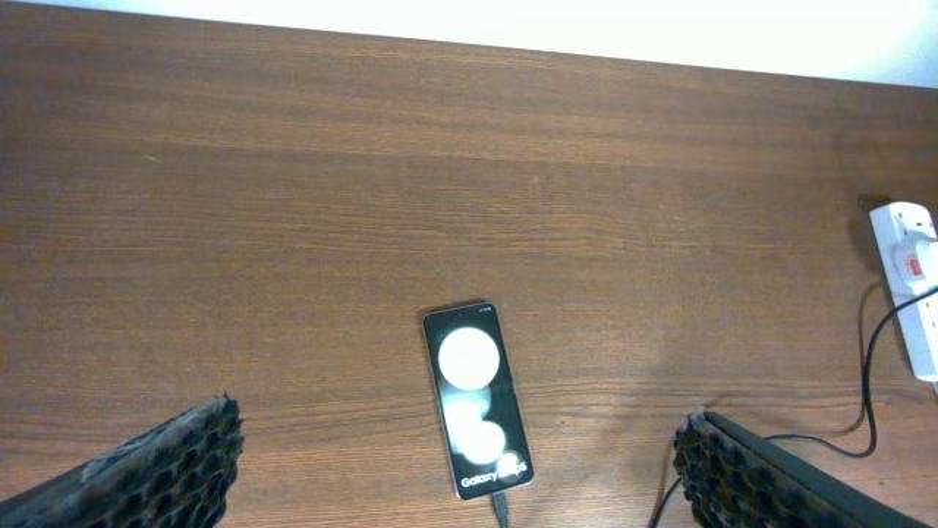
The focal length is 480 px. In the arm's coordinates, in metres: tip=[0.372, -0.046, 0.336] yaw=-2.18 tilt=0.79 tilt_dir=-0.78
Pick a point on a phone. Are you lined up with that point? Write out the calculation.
Phone: pixel (487, 440)
Where the gripper would land if lowered straight down: (400, 422)
Gap right in the picture ≈ 0.077 m
Gap up in the picture ≈ -0.014 m
Picture right, in the arm's axes = (cos(yaw), sin(yaw)) = (cos(-2.18), sin(-2.18)) = (-0.572, -0.820)
Picture up, in the arm's axes = (-sin(yaw), cos(yaw)) = (0.820, -0.572)
Move = gap right × picture right + gap up × picture up = 0.077 × (-0.572, -0.820) + (-0.014) × (0.820, -0.572) = (-0.056, -0.055) m
Target = tip + move = (0.372, -0.046) + (-0.056, -0.055) = (0.316, -0.101) m
Length of the move = √((-0.056)² + (-0.055)²) = 0.078 m
Lined up (within 0.02 m)? 0.078 ≥ 0.02, so no
